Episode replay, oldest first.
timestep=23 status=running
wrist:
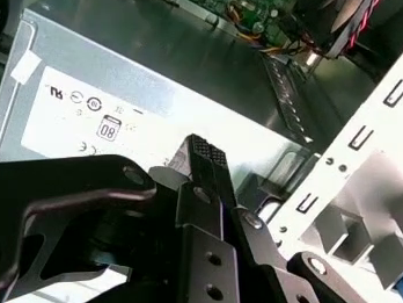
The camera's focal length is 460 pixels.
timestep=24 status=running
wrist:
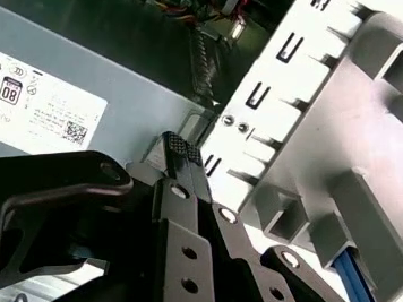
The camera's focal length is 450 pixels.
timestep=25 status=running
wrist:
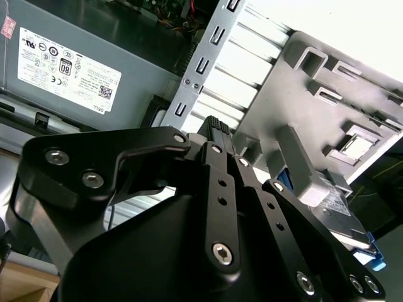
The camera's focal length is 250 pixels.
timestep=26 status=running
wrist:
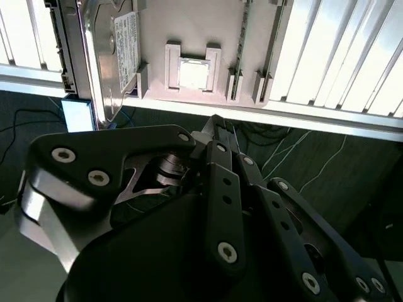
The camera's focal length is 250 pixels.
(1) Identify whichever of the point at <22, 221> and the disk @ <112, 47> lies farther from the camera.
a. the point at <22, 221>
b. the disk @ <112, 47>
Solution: b.
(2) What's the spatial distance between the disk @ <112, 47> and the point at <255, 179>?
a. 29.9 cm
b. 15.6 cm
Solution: b.
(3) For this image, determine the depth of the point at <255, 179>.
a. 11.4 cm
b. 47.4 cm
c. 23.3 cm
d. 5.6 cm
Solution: a.
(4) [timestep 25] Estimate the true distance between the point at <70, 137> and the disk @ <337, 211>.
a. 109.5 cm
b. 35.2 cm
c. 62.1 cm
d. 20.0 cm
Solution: b.
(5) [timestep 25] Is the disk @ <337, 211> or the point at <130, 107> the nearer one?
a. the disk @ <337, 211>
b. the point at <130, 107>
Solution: b.
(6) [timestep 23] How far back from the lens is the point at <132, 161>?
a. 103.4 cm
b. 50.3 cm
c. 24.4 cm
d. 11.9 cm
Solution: d.
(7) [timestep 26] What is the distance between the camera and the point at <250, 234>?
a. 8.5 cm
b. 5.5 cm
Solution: a.
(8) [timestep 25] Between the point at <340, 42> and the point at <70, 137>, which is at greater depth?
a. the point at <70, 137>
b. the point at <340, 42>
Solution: b.
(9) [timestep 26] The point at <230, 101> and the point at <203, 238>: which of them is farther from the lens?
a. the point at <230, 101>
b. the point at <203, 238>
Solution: a.
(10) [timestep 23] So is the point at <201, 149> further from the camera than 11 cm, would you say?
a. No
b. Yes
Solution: b.
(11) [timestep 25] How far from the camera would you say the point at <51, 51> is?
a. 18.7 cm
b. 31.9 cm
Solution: a.
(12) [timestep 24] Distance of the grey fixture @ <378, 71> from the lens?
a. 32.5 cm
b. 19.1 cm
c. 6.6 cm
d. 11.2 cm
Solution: a.
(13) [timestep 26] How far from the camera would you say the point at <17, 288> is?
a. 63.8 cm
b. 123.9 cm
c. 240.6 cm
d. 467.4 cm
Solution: b.
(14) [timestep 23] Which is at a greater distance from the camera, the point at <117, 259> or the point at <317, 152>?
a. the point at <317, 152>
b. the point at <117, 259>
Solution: a.
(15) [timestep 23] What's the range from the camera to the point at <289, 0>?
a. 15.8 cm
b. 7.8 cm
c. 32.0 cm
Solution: c.
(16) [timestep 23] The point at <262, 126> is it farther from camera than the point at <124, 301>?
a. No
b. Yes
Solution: b.
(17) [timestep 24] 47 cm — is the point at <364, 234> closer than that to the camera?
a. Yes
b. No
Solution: a.
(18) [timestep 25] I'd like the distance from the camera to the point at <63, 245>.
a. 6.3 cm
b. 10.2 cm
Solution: a.
